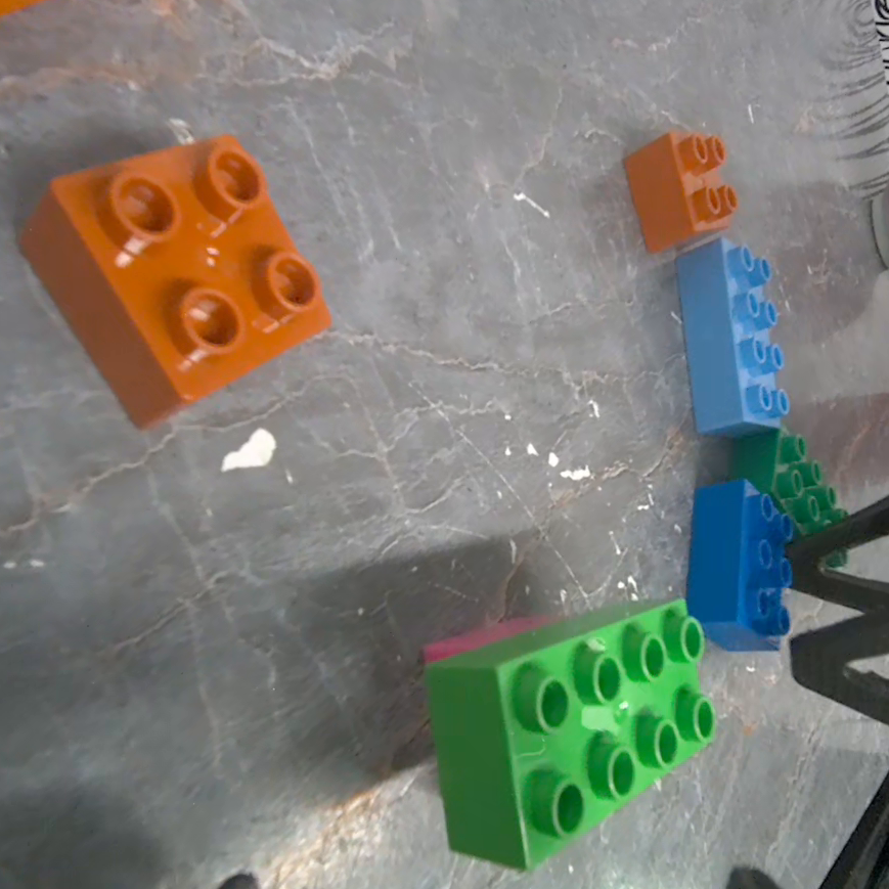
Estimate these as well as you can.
toward the small brown brick at <680, 187>, the camera-relative depth direction for the green oblong brick at <564, 730>: farther
If the robot picked up the small brown brick at <680, 187>, it would carry it to the brown square brick at <177, 276> by moving it to the left in the frame.
camera-frame move from the brown square brick at <177, 276> to the green oblong brick at <564, 730>: 0.059 m right, 0.068 m down and 0.018 m forward
The green oblong brick at <564, 730> is the target; the vertical direction the small brown brick at <680, 187> needs to travel in the image is down.
